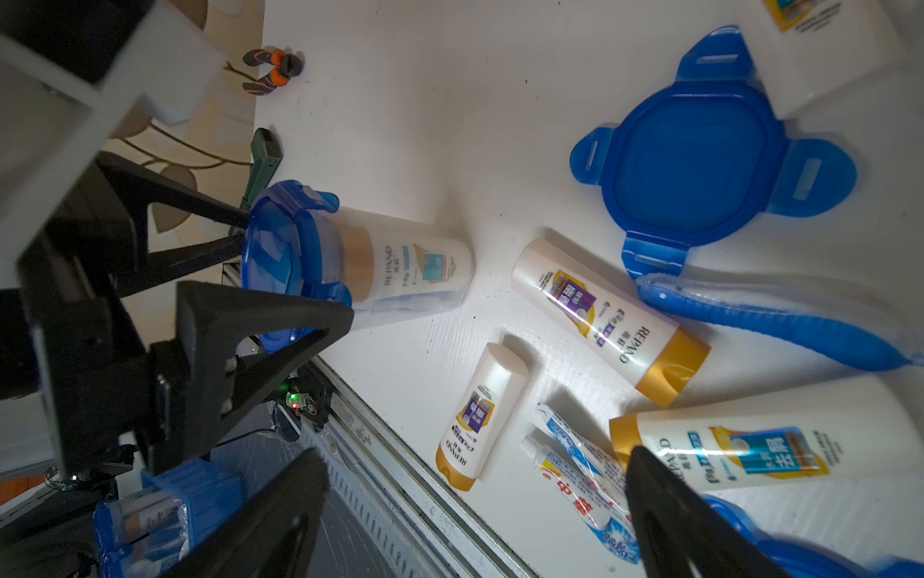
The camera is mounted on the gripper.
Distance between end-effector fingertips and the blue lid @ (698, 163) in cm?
18.2
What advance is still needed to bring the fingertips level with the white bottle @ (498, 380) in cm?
11.8
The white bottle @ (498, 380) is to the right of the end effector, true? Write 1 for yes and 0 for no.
1
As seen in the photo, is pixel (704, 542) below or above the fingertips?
below
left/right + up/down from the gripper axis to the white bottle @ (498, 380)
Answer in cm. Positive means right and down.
[1.9, 7.5]
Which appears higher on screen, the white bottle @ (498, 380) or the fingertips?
the white bottle @ (498, 380)
